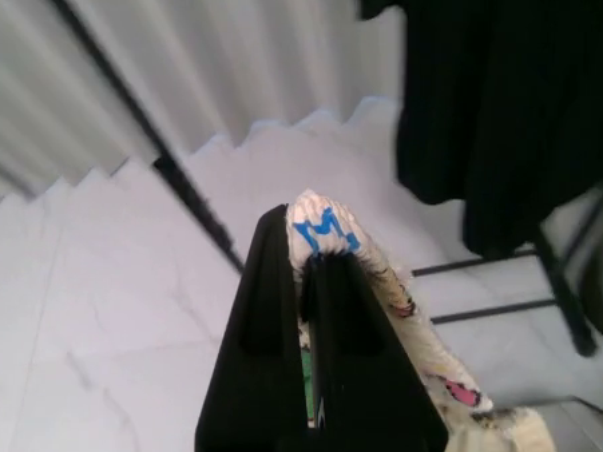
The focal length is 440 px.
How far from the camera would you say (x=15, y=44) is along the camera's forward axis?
1.178 meters

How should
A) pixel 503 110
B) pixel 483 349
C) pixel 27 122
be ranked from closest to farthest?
pixel 503 110, pixel 483 349, pixel 27 122

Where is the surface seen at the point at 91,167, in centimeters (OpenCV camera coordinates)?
(-85.4, -23.6, 167.9)

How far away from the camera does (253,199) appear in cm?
149.1

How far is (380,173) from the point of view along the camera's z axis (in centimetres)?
144.0

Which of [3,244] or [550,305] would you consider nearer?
[550,305]

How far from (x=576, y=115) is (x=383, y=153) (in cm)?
95.9

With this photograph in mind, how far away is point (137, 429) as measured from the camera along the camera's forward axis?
3.789ft

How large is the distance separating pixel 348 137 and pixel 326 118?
125 mm

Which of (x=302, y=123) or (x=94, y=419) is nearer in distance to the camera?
(x=94, y=419)

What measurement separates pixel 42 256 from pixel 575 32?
1698mm

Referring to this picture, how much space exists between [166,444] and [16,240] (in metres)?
1.067

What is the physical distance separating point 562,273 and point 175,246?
3.659 ft

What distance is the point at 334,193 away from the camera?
1431mm

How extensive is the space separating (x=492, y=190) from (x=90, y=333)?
1241 mm

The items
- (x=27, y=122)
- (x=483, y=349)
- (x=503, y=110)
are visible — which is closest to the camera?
(x=503, y=110)

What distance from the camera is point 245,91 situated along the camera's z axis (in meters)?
1.529

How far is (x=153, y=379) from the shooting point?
1.223 meters

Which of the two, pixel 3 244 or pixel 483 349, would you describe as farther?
pixel 3 244

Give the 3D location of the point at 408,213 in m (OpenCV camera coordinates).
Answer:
(0.318, -0.037, 1.346)

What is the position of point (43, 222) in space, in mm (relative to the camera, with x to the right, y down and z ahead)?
(-1038, -13, 1634)

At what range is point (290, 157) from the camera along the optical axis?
1549 mm

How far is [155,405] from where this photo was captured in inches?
46.45
